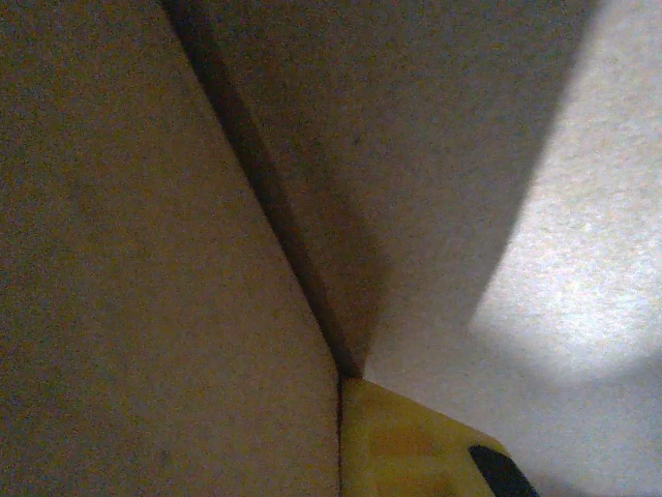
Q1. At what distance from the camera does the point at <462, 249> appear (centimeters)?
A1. The depth is 7cm.

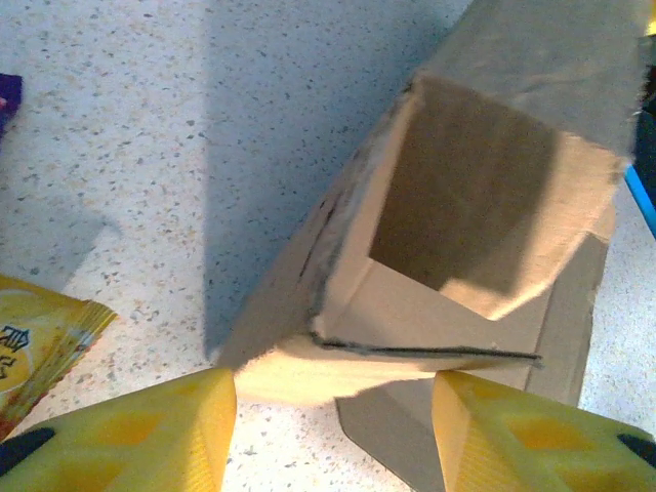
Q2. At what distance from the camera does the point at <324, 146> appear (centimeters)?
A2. The depth is 27cm.

